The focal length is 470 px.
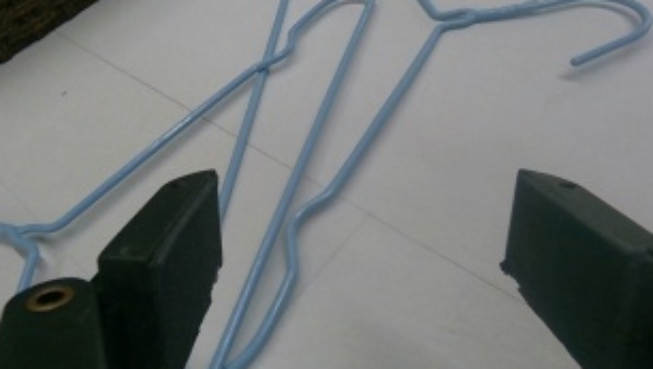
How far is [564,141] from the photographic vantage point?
0.196 metres

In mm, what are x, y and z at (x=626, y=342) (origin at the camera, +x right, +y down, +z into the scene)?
(45, 24, 70)

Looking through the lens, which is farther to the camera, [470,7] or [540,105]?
[470,7]

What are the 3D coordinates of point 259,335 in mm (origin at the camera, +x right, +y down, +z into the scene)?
(-24, 54, 165)

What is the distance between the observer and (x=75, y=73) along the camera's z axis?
29.1 cm

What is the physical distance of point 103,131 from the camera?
25.3 cm

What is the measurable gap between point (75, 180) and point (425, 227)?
0.175 metres

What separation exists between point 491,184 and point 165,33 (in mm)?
230

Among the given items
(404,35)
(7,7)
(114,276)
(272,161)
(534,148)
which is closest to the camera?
(114,276)

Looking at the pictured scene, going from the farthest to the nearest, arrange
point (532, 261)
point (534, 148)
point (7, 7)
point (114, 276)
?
1. point (7, 7)
2. point (534, 148)
3. point (532, 261)
4. point (114, 276)

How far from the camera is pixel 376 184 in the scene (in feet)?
0.655

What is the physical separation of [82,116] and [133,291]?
0.765ft

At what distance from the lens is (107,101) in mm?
269

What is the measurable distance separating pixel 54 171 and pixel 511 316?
0.741 ft

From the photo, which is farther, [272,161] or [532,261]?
[272,161]

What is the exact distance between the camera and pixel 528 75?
0.223 metres

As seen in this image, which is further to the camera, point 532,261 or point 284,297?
point 284,297

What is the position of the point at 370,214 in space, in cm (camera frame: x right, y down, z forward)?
(1.8, 1.2, 19.1)

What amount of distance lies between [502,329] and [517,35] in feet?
0.525

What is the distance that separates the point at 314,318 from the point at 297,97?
0.121 m

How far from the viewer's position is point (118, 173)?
0.742 ft

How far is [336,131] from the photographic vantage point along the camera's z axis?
0.223 meters

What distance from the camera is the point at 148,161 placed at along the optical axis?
233mm
